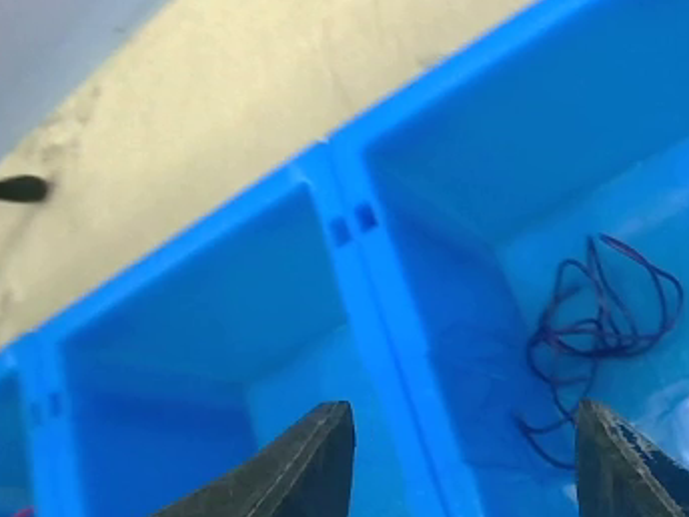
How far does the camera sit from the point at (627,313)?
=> About 31 centimeters.
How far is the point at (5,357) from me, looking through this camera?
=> Roughly 35 centimeters from the viewpoint.
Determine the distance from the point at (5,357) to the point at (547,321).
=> I get 23 centimeters.
